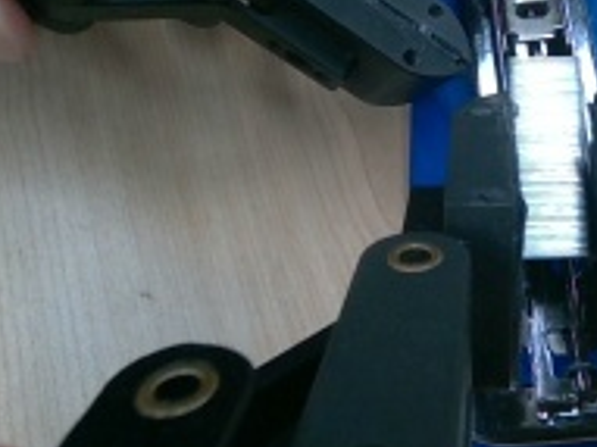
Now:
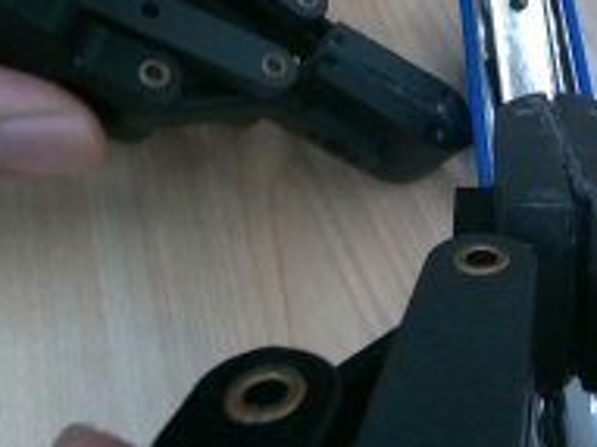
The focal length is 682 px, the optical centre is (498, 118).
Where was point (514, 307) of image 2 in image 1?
on the gripper
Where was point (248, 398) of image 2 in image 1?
on the gripper
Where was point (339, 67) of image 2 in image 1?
moved
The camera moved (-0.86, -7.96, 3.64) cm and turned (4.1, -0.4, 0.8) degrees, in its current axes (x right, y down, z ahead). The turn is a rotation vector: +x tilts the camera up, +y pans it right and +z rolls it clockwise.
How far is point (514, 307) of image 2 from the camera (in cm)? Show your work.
Same point in image 1: it moves with the camera, so can't triangulate
Depth ~ 6.3 cm
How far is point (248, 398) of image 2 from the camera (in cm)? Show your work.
Same point in image 1: it moves with the camera, so can't triangulate
Depth ~ 5.7 cm
